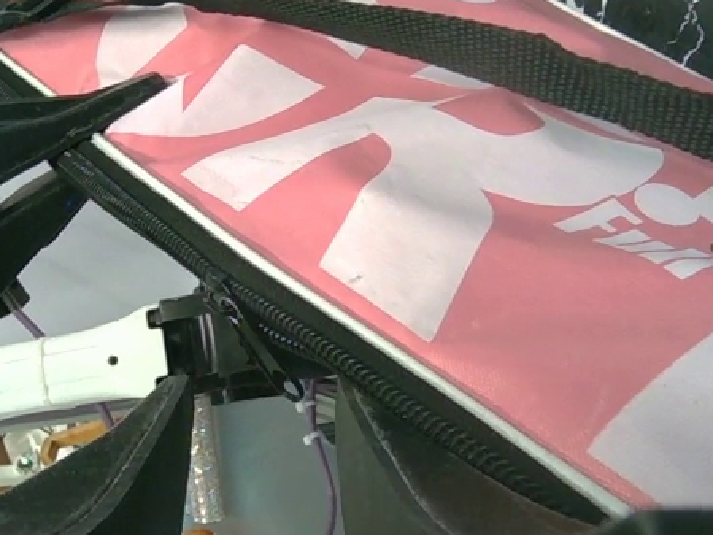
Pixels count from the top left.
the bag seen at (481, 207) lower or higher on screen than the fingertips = higher
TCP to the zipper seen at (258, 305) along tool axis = 0.027m
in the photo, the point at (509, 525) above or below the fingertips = below
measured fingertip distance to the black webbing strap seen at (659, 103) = 0.153m
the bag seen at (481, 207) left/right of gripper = right
